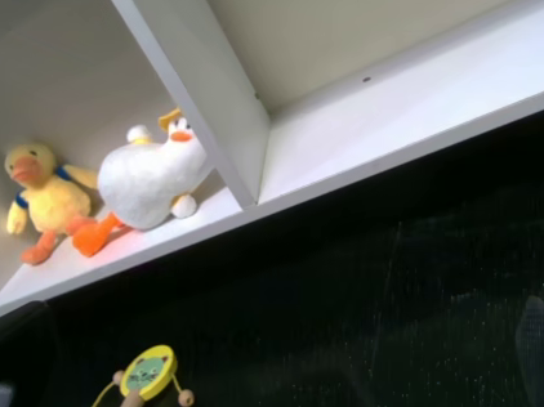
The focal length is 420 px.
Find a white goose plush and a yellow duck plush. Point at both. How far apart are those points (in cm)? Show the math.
White goose plush: at (151, 173), depth ~ 35.2 cm
Yellow duck plush: at (50, 200), depth ~ 47.2 cm
Offset across the image ~ 14.6 cm
Depth offset = 47.2 - 35.2 = 12.0 cm
Straight-line distance = sqrt(offset across the image**2 + depth offset**2) = sqrt(14.6**2 + 12.0**2) = 18.9 cm
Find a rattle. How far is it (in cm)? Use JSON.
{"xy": [148, 375], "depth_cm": 35.1}
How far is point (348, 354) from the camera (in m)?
0.283
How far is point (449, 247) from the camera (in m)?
0.317
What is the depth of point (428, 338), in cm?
26.5
